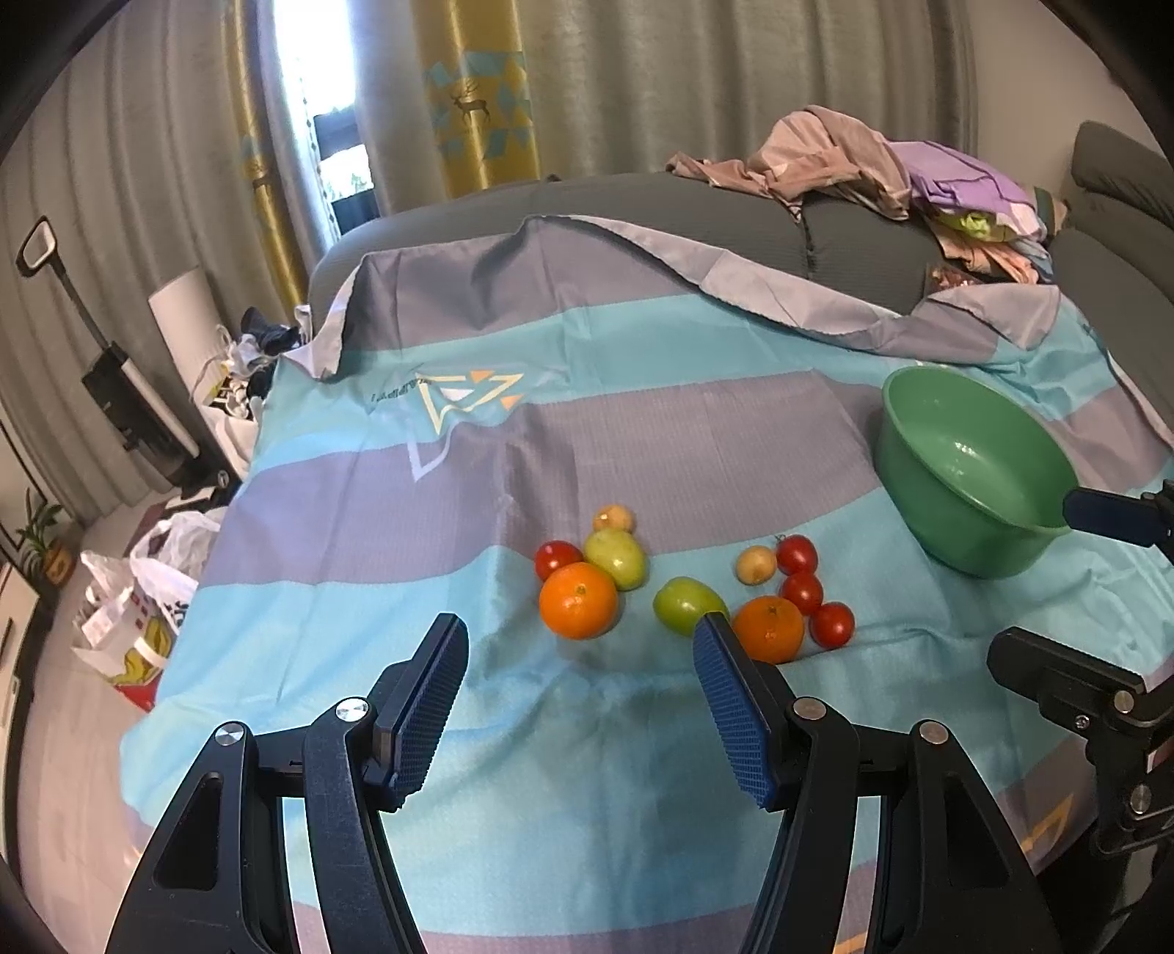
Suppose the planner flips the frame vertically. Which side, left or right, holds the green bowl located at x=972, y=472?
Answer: Right.
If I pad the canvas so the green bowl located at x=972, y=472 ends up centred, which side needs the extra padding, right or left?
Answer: Right.
